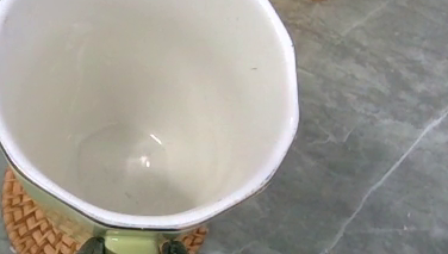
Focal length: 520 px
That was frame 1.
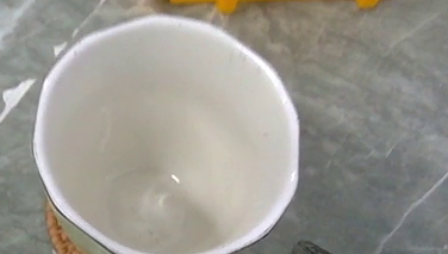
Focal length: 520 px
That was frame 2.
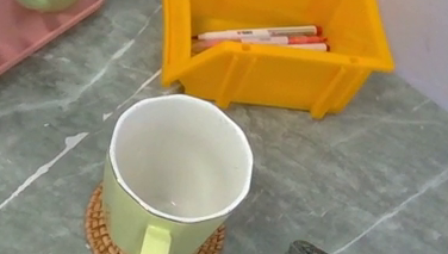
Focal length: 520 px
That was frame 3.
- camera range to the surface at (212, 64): 413 mm
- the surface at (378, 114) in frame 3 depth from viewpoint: 515 mm
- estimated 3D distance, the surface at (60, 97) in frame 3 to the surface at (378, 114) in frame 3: 295 mm
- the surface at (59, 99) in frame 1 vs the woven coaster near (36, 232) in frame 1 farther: the woven coaster near (36, 232) in frame 1
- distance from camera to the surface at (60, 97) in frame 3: 431 mm
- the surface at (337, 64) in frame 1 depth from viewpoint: 332 mm
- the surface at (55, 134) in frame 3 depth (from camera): 409 mm
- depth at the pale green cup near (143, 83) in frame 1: 175 mm
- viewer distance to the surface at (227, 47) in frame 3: 404 mm
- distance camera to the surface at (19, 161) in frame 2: 263 mm
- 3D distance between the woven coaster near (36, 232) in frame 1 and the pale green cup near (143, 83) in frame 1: 113 mm
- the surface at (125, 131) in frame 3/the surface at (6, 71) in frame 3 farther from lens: the surface at (6, 71) in frame 3
